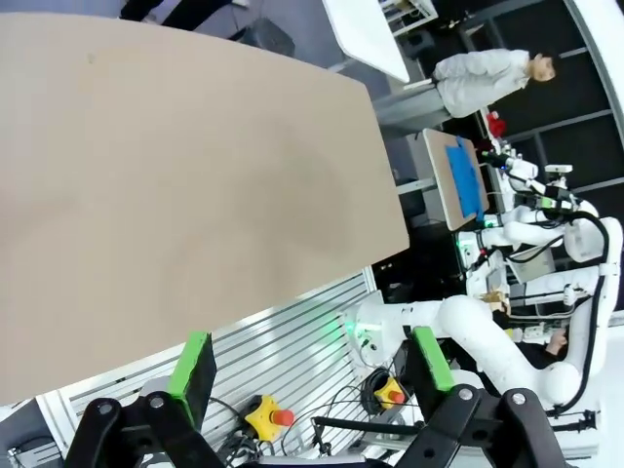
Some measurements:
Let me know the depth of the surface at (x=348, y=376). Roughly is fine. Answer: Maybe 1.0 meters.
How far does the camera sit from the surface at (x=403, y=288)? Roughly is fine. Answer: That's 2.4 meters.
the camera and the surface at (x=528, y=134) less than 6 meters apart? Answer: Yep.
